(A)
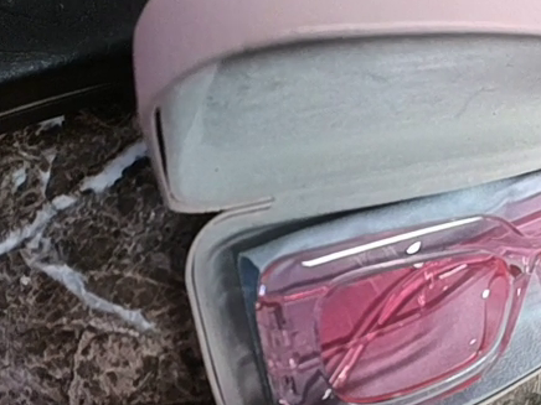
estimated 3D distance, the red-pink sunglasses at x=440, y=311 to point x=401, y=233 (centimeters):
2.1
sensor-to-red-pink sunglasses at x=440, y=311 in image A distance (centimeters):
9.5
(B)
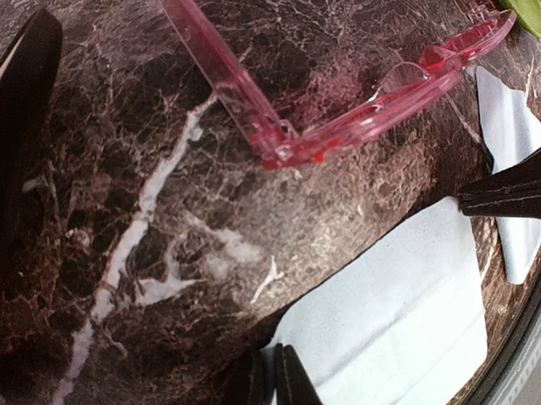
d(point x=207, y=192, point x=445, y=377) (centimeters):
16.9
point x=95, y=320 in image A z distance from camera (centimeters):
10.0
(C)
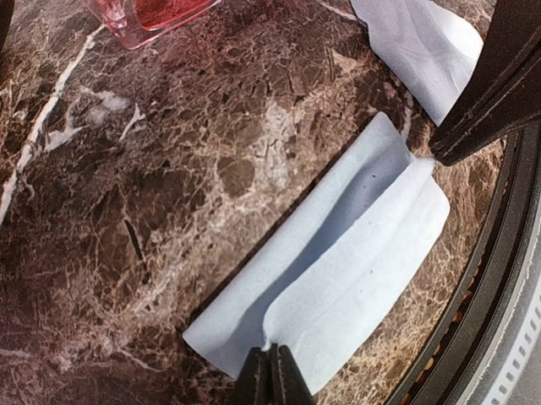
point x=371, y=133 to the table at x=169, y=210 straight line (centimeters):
9.8
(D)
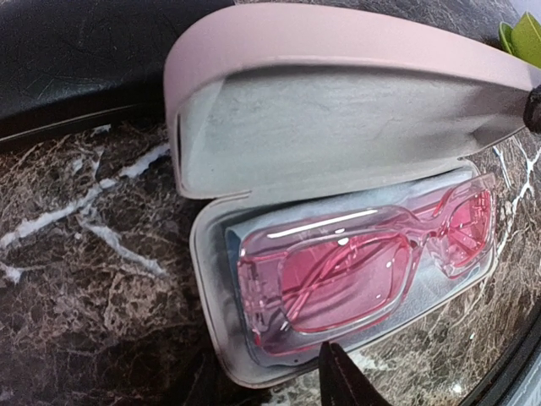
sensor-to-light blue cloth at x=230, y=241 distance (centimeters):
9.2
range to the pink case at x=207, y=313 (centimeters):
8.9
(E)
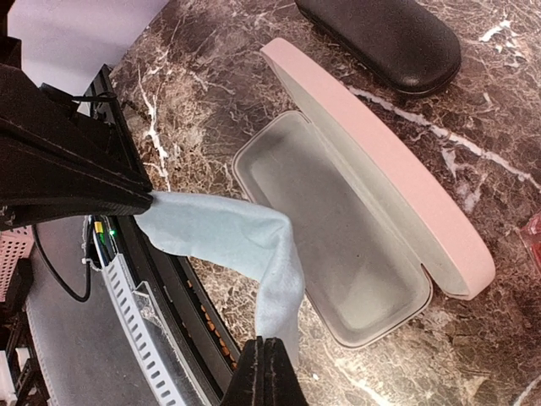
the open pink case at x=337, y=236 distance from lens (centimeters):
18.6
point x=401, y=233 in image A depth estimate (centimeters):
9.9
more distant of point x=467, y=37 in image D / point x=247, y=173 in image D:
point x=467, y=37 in image D
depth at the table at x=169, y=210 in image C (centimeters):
11.1
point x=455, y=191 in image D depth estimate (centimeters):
11.0
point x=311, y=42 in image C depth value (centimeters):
13.5
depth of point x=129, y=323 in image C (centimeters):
10.2
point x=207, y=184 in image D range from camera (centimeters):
8.8
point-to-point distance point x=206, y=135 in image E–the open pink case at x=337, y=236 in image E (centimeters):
15.3
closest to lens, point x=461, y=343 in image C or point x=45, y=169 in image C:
point x=45, y=169 in image C
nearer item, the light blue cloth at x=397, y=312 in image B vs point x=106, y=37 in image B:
point x=106, y=37 in image B
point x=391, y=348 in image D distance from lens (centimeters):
12.0
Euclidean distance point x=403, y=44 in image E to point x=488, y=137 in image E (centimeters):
8.2
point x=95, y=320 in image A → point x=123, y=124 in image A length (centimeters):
5.3
